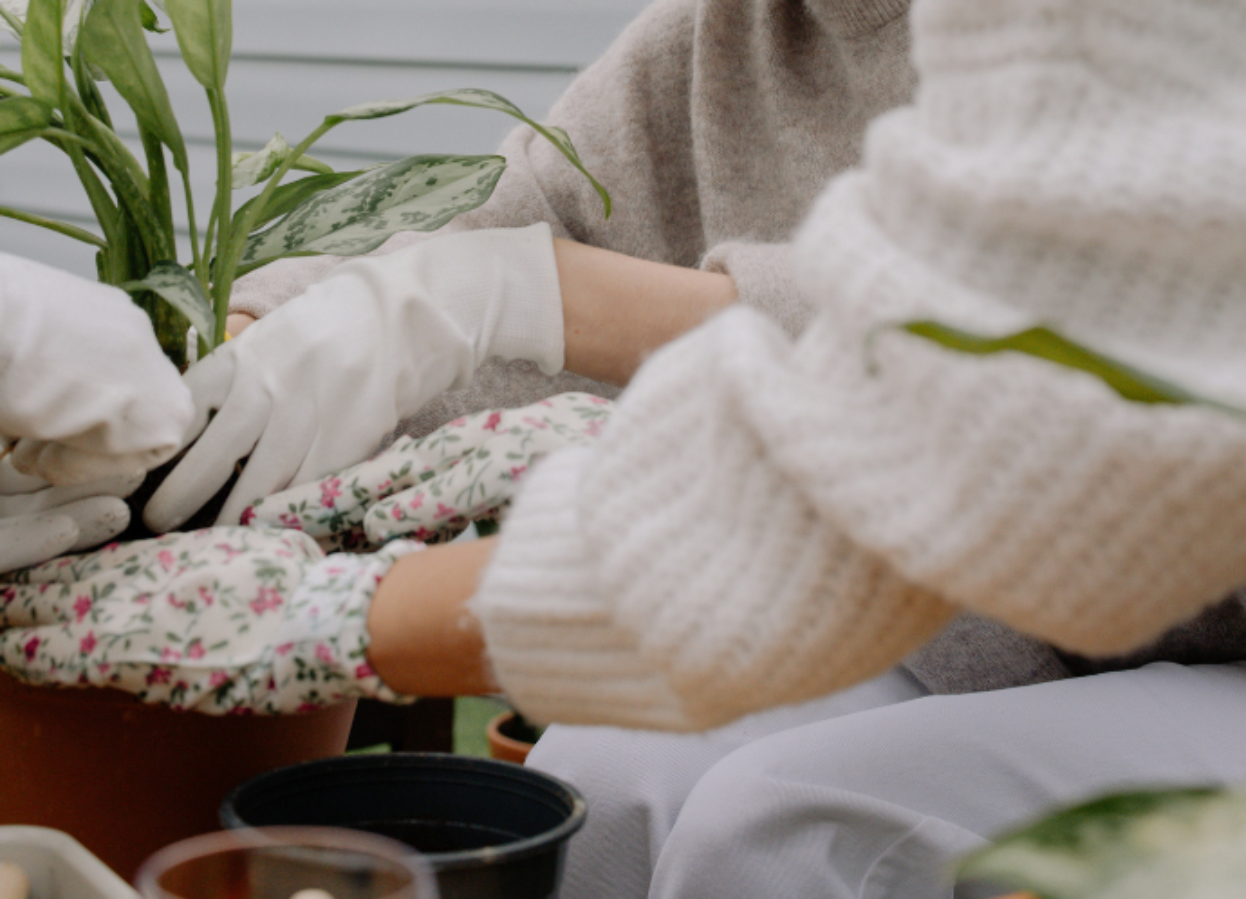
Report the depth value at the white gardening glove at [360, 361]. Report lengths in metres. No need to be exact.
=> 0.76 m
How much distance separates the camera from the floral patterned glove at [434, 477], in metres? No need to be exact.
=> 0.75 m
